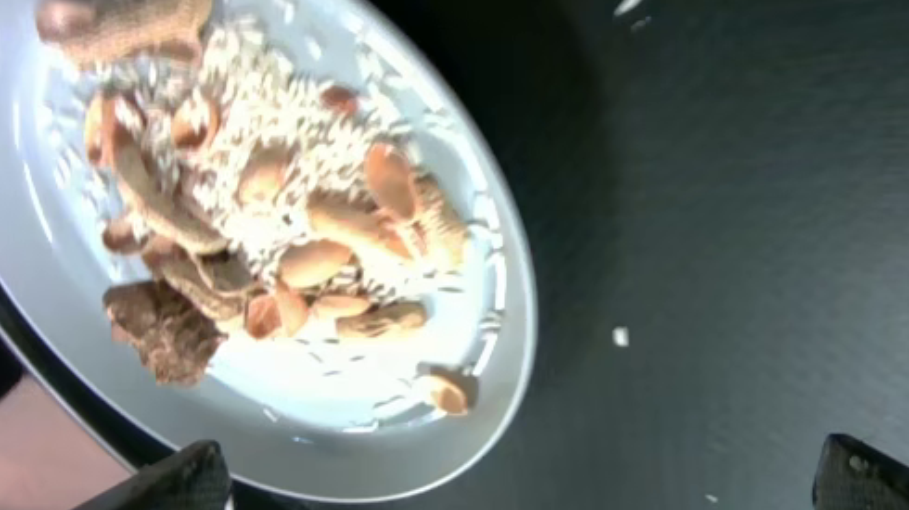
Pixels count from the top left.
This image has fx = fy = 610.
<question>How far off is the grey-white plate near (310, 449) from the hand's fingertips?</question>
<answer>approximately 15.6 centimeters</answer>
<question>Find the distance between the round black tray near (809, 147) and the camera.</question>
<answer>approximately 13.5 centimeters</answer>
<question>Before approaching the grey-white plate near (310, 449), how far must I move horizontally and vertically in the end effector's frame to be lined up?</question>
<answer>8.0 centimeters left and 9.1 centimeters down</answer>
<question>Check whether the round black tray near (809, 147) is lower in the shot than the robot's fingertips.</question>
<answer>no</answer>
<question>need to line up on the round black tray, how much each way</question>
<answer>6.4 centimeters right and 3.5 centimeters up</answer>
